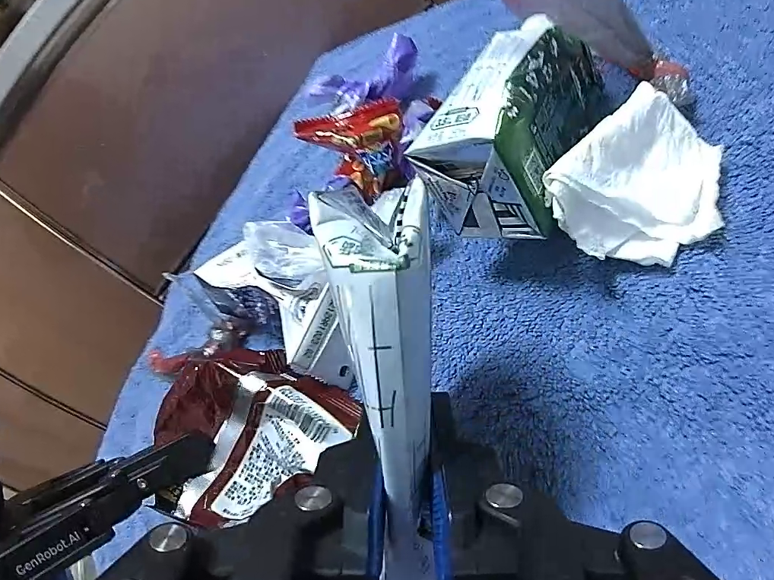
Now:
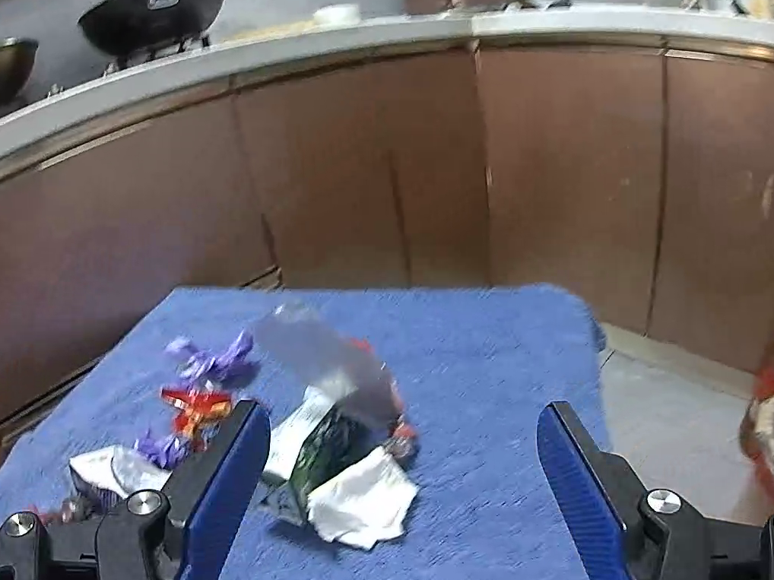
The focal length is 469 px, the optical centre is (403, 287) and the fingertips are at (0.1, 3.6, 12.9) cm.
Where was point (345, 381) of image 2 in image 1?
out of view
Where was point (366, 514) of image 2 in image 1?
[651, 200]
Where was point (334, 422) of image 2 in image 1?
[550, 56]
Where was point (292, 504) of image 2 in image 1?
[516, 198]
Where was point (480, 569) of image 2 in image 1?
out of view
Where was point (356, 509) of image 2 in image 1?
[633, 193]
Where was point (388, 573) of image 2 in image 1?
[712, 307]
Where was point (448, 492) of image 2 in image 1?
[765, 152]
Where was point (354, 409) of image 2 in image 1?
[580, 36]
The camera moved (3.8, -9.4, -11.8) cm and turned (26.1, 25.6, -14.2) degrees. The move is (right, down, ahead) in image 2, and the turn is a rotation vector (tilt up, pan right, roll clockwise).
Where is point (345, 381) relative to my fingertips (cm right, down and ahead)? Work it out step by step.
In image 1: out of view, so can't triangulate
Depth ≈ 31.8 cm
Right of the camera = (x − centre x) × depth ÷ focal length = (345 − 403) × 31.8 ÷ 469 = -3.9 cm
Down from the camera = (y − centre y) × depth ÷ focal length = (381 − 287) × 31.8 ÷ 469 = 6.4 cm
From the fingertips = (right, down, depth) − fingertips = (-3.9, 6.4, 31.8) − (0.1, 3.6, 12.9) = (-4.0, 2.8, 18.9) cm
Would closing now pinch that exact spot? no
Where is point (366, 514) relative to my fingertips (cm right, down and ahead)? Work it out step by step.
In image 1: (651, 200)
Lens distortion: too large to triangulate
Depth ≈ 28.5 cm
Right of the camera ≈ -2.5 cm
Down from the camera ≈ 15.1 cm
From the fingertips = (right, down, depth) − fingertips = (-2.5, 15.1, 28.5) − (0.1, 3.6, 12.9) = (-2.6, 11.5, 15.6) cm
Would closing now pinch that exact spot? no
